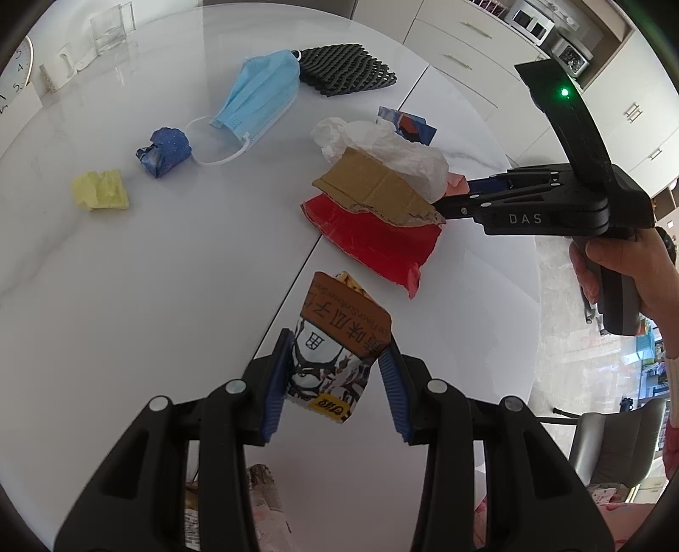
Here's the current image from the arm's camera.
[request] Which one is deeper in the image, the white marble table at (148, 297) or the point at (248, 180)?
(A) the white marble table at (148, 297)
(B) the point at (248, 180)
[reply] B
[request] Which one is deeper in the image, the point at (528, 294) or the red wrapper at (374, 246)?
(A) the point at (528, 294)
(B) the red wrapper at (374, 246)
[reply] A
[request] Which one is deeper in the image, the blue wrapper ball at (163, 151) or the point at (523, 378)?
(A) the blue wrapper ball at (163, 151)
(B) the point at (523, 378)
[reply] B
[request] Which one is deeper in the image, the point at (514, 255) or the point at (371, 138)?
(A) the point at (371, 138)
(B) the point at (514, 255)
[reply] B
[request] How far from the camera would you say the point at (411, 452) is?
(A) 307 mm
(B) 148 mm
(C) 71 mm
(D) 637 mm
[reply] B
[request] How far off is the point at (259, 293) from whoever took this picture?
(A) 163 mm
(B) 249 mm
[reply] A
[request] What is the true 3D distance from the white marble table at (148, 297) to the red wrapper at (374, 246)?
(A) 59 mm
(B) 160 mm
(C) 97 mm
[reply] B
